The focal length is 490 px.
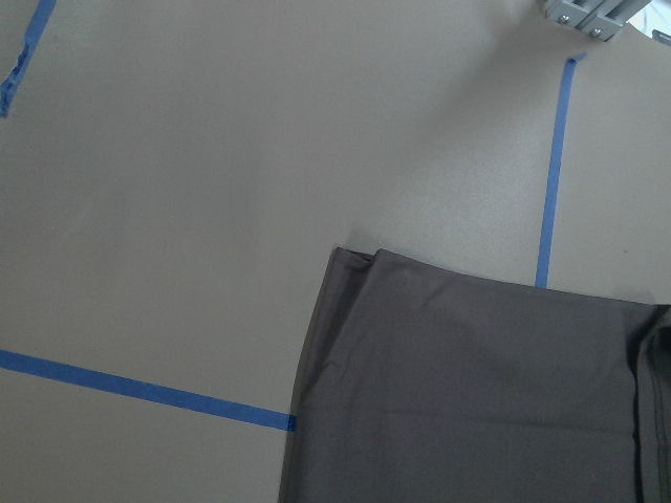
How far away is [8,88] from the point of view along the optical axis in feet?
1.036

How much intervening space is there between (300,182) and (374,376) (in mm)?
145

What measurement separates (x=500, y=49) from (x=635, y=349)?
26.7 cm

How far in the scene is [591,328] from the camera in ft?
1.236

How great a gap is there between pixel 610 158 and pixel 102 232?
0.403m

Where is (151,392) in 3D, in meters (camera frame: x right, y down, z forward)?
(-0.113, 0.085, 0.299)

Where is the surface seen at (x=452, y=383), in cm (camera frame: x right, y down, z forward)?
(8.1, 9.0, 34.1)

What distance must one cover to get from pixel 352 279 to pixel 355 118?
123mm

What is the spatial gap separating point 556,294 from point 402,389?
146mm

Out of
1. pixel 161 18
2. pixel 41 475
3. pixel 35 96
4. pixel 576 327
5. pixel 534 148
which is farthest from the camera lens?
pixel 534 148

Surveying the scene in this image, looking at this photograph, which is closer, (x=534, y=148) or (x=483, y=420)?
(x=483, y=420)

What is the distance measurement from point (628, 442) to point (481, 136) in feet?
0.848

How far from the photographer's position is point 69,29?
0.332 metres

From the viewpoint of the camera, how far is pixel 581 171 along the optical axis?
40.6cm

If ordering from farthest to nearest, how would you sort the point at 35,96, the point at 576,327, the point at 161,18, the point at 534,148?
the point at 534,148, the point at 576,327, the point at 161,18, the point at 35,96

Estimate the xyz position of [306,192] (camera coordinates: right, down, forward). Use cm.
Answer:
(-2.1, -4.4, 34.8)

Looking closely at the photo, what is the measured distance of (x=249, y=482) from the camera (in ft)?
0.986

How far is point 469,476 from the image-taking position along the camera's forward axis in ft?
1.089

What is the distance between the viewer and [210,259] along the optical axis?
0.323m

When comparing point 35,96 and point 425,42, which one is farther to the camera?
point 425,42

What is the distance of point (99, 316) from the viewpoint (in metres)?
0.301

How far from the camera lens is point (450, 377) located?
1.121ft

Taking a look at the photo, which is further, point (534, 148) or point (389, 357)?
point (534, 148)
